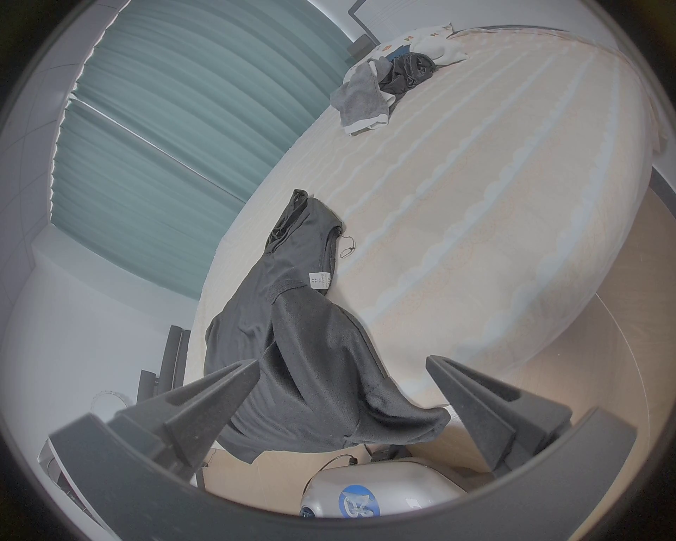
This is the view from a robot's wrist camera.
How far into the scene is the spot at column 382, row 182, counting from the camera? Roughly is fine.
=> Around 24 cm.
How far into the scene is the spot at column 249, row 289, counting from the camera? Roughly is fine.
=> Around 40 cm.
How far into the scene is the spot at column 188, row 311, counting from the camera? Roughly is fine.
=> Around 201 cm.
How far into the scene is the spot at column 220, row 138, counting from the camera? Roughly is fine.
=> Around 114 cm.
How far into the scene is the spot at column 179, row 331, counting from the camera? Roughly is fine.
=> Around 176 cm.
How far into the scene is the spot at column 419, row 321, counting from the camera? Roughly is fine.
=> Around 14 cm.
